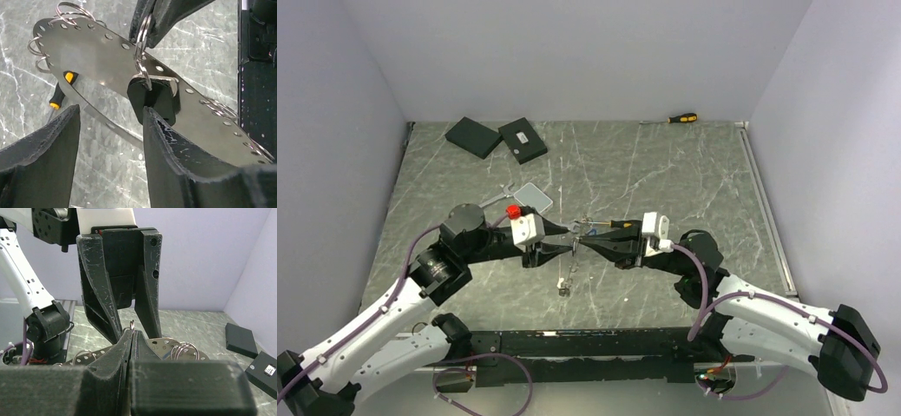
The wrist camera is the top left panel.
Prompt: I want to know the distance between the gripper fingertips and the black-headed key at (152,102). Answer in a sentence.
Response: The fingertips are 28 mm from the black-headed key at (152,102).

